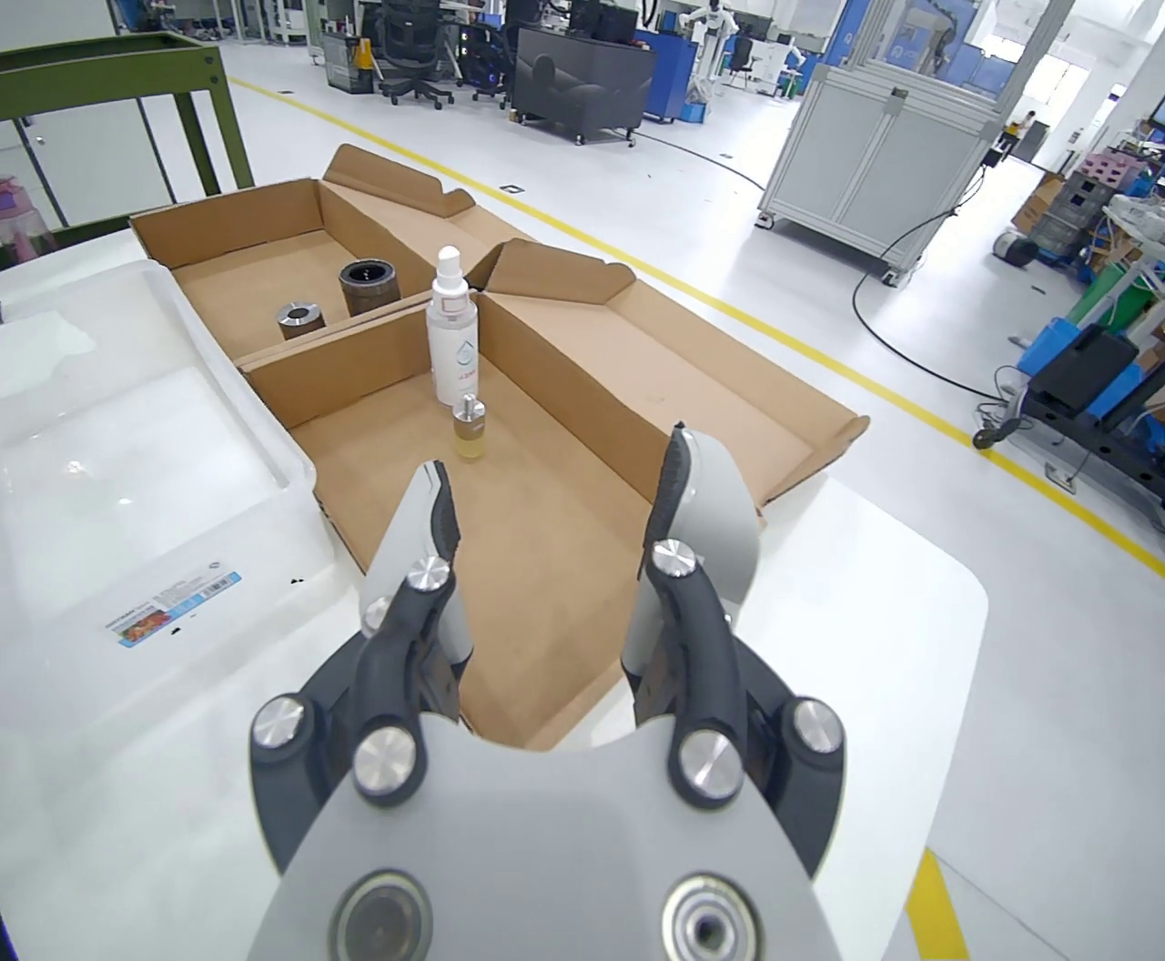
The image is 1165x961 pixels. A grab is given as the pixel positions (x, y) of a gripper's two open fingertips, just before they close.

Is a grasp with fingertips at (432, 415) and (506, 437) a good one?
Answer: Yes

